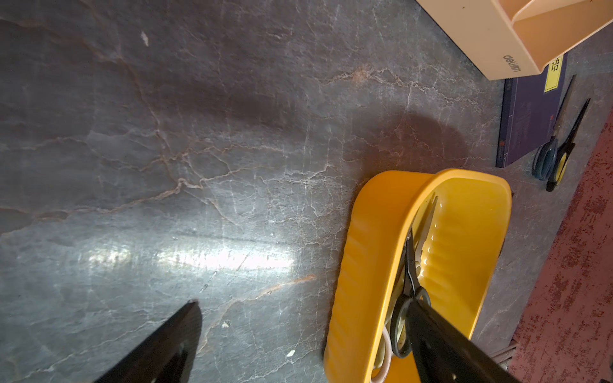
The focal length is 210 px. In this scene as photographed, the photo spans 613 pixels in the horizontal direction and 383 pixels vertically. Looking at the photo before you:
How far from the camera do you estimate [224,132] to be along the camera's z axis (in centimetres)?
13.8

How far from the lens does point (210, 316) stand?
0.529 ft

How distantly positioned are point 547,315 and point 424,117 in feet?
2.400

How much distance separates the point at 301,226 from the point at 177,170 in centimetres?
9.8

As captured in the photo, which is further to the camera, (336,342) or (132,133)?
(336,342)

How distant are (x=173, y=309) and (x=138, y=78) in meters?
0.136

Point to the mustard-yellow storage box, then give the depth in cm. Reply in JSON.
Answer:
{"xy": [365, 265], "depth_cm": 16.8}

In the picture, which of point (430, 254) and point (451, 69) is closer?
point (451, 69)

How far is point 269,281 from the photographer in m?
0.178

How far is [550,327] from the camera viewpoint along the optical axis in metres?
0.560

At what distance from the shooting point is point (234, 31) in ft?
0.419

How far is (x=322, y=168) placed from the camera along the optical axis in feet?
0.582

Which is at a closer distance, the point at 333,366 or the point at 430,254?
the point at 333,366

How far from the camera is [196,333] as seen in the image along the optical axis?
92 mm

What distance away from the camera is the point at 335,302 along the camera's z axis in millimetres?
209

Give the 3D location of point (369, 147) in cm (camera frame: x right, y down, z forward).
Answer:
(5.9, -3.6, 19.5)

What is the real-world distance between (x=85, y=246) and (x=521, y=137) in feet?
1.591

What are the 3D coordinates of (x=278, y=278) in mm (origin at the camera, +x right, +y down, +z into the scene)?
(-22, 69, 182)
